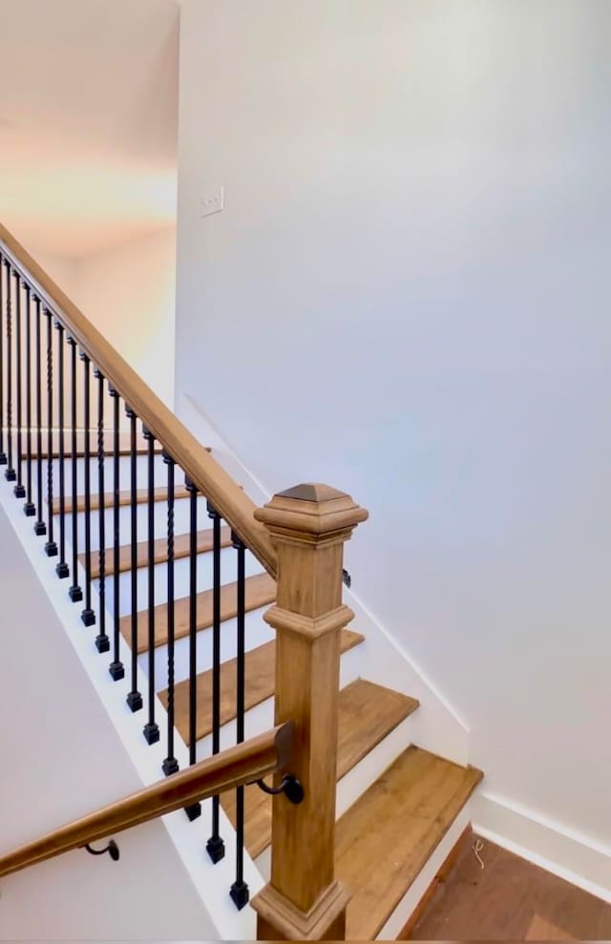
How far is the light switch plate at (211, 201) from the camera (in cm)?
250.6
